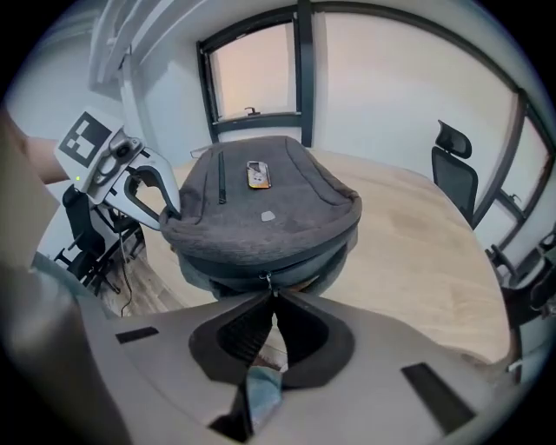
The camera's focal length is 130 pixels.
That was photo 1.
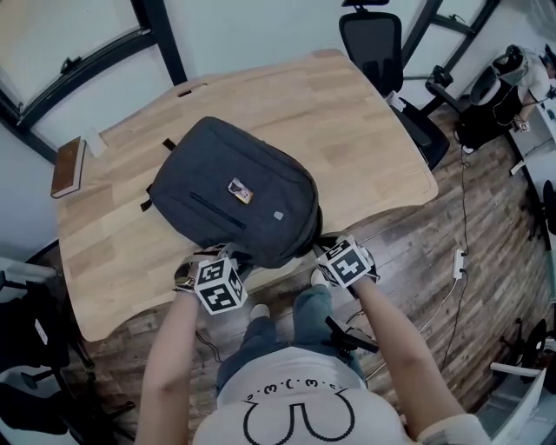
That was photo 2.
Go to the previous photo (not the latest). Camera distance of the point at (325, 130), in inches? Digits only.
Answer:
29.2
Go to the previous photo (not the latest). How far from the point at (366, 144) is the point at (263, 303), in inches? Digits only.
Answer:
40.7
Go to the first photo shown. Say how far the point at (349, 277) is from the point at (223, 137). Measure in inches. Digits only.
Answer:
55.4
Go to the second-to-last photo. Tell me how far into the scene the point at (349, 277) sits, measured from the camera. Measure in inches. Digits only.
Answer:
5.8
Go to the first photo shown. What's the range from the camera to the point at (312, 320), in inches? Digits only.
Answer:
2.4
